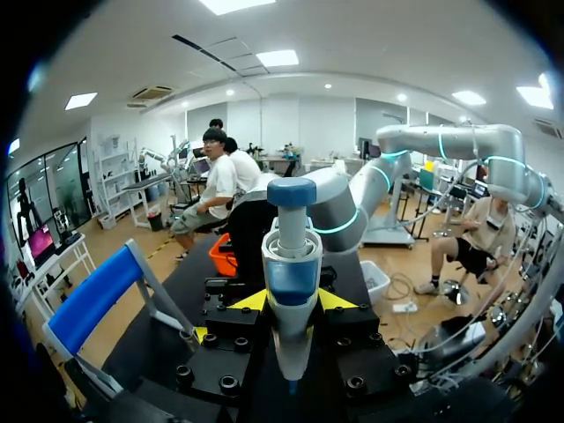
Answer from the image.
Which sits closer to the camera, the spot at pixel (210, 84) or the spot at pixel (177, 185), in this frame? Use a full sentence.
Of the spot at pixel (210, 84) and the spot at pixel (177, 185), the lower depth value goes to the spot at pixel (177, 185).
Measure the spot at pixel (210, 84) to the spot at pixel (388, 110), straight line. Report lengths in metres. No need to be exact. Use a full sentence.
The real-world distance between the spot at pixel (210, 84) and the spot at pixel (388, 110) is approximately 4.7 m.
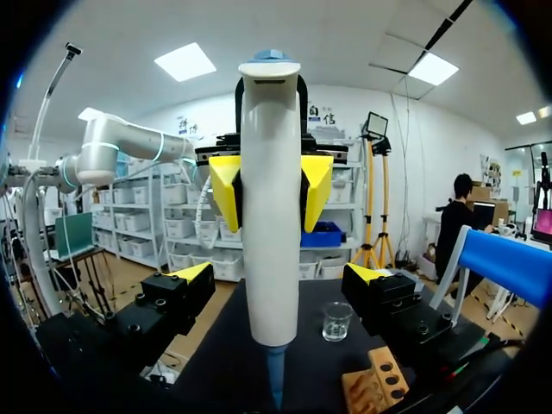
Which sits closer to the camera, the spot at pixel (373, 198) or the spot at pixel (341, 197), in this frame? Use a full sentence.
Of the spot at pixel (373, 198) and the spot at pixel (341, 197), the lower depth value goes to the spot at pixel (341, 197).
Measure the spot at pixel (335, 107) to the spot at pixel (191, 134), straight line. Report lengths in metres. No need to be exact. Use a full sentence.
The real-world distance between the spot at pixel (335, 107) and the spot at pixel (191, 134) is approximately 2.1 m.
